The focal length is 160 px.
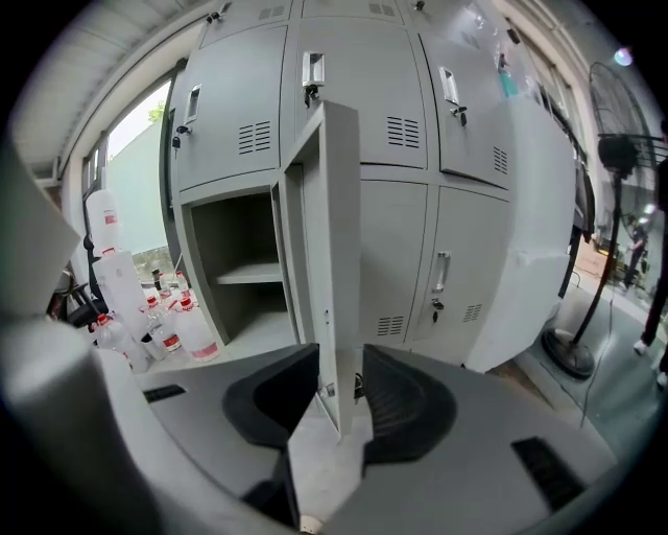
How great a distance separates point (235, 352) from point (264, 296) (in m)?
0.316

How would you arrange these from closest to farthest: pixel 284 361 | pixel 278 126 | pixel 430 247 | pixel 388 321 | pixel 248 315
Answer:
1. pixel 284 361
2. pixel 278 126
3. pixel 430 247
4. pixel 388 321
5. pixel 248 315

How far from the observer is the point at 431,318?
390mm

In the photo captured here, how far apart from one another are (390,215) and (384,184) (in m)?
0.062

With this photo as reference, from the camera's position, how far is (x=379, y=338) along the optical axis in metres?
0.401

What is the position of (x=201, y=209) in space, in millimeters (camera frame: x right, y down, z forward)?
(-370, -163, 336)

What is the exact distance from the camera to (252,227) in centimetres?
65.7

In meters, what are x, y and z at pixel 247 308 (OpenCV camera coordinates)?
(-0.373, 0.165, 0.594)

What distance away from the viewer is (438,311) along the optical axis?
382mm

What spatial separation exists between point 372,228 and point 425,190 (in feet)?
0.450

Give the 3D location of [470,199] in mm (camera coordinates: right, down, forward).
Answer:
(304, -161, 281)

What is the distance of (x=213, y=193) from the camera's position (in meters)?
0.260

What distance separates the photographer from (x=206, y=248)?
1.196 feet

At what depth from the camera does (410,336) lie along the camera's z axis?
0.408 metres

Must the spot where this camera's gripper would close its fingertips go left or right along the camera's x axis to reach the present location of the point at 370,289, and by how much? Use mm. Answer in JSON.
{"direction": "right", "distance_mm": 80}

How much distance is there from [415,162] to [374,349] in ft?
1.098

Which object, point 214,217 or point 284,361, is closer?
point 284,361

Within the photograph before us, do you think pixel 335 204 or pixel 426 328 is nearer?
pixel 335 204

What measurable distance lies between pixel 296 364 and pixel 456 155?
1.430ft

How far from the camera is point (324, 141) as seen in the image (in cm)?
6.6

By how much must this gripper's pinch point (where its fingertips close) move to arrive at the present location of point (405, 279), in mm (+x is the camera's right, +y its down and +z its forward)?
(162, -29, 237)

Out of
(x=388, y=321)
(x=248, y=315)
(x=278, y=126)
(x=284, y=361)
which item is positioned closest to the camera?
(x=284, y=361)

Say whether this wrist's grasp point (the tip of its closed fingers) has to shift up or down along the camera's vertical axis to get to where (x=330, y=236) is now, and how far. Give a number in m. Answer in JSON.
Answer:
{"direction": "up", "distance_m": 0.070}

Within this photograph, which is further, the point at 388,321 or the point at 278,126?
the point at 388,321

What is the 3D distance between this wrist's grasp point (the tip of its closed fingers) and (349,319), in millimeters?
29

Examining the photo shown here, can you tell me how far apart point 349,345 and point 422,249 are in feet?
0.980

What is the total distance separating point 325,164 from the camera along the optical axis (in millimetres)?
69
